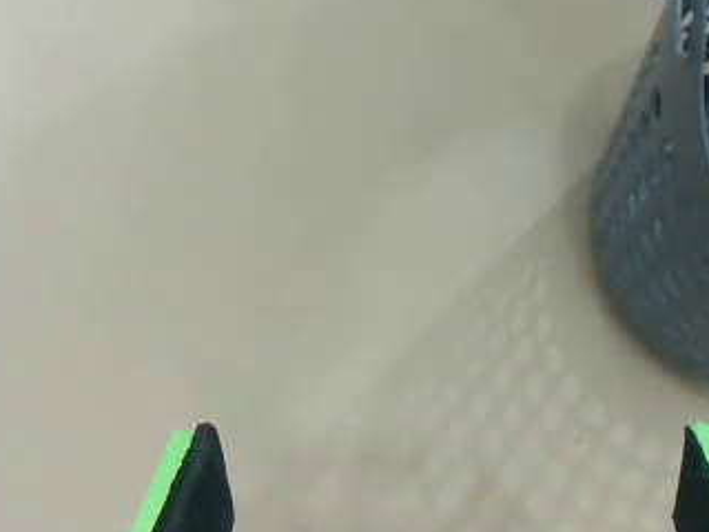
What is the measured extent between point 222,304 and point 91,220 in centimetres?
9.6

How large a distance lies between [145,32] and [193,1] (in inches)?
1.51

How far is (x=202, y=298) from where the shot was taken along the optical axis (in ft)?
1.49

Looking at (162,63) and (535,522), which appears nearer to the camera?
(535,522)

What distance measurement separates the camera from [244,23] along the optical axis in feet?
1.65

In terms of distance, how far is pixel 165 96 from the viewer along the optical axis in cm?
48.6

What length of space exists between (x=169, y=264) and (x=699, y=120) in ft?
1.00

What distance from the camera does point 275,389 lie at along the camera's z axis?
441 millimetres

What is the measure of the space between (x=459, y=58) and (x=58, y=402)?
0.32 m

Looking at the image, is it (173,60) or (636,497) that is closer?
(636,497)

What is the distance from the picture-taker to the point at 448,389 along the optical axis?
44.4 cm

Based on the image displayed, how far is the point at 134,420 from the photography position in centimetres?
43.4

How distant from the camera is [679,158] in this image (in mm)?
288

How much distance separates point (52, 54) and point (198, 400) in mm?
245

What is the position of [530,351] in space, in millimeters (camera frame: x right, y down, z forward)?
(100, 49, 451)

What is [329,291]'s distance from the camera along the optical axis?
45.7cm

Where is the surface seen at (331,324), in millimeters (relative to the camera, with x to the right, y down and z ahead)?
(-13, 33, 452)

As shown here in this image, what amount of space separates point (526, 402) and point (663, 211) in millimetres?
162

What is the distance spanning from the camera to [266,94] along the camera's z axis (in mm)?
489

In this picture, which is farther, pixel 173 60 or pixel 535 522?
pixel 173 60

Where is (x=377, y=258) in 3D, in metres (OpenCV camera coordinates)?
(0.013, -0.004, 0.463)
